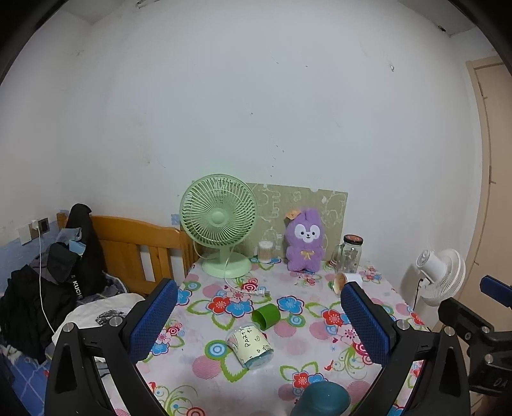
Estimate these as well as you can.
Which side of the wooden bed headboard located at (x=121, y=237) is the purple plush located at (x=304, y=231) on in the image, left or right? Right.
In terms of width, is the purple plush located at (x=304, y=231) smaller than 19 cm? (Y/N) Y.
So if the wooden bed headboard located at (x=121, y=237) were to go to where the pale green fan located at (x=217, y=210) is, what's that move in the camera's left/right, up/down and forward/back? [cm] Right by 50.0 cm, up by 9.7 cm, back by 21.8 cm.
